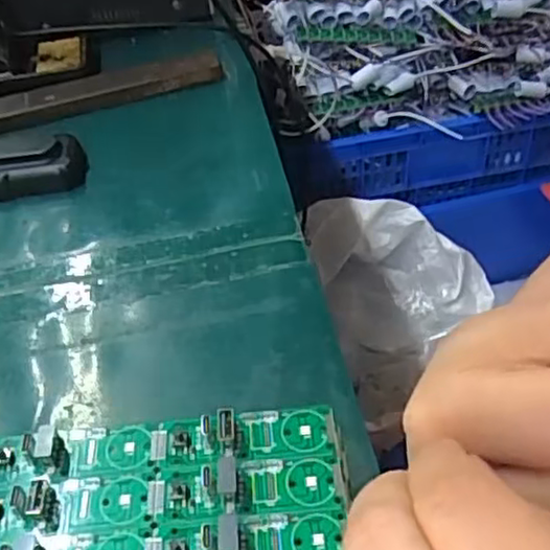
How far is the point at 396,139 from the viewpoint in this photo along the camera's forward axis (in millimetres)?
1088

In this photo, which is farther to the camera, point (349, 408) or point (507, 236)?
point (507, 236)

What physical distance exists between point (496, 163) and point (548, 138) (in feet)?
0.298

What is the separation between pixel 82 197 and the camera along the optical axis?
19.65 inches

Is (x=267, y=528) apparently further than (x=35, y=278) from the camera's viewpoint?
No

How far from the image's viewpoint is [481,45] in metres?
1.074

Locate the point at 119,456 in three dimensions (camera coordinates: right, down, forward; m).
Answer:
(-0.060, 0.070, 0.277)

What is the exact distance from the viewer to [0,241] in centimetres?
47.2

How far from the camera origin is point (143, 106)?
1.872ft

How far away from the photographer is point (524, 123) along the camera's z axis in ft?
3.644

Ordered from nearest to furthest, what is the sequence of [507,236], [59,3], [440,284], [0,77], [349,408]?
[349,408], [0,77], [59,3], [440,284], [507,236]

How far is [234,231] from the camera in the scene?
1.506 feet

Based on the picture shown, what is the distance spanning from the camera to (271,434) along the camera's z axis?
280mm

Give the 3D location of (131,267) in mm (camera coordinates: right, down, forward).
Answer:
(-91, -6, 447)

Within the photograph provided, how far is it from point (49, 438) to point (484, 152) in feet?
3.312

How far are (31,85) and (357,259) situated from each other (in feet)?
1.890

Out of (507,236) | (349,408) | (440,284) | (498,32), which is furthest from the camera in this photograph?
(507,236)

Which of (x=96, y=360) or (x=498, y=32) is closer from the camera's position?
(x=96, y=360)

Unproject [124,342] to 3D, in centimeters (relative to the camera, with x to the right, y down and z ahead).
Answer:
(-8.5, 3.8, 40.5)

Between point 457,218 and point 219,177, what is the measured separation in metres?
0.788

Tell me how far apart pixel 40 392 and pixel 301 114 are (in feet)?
2.572

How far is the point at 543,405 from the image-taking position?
0.152m

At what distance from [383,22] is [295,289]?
2.582ft
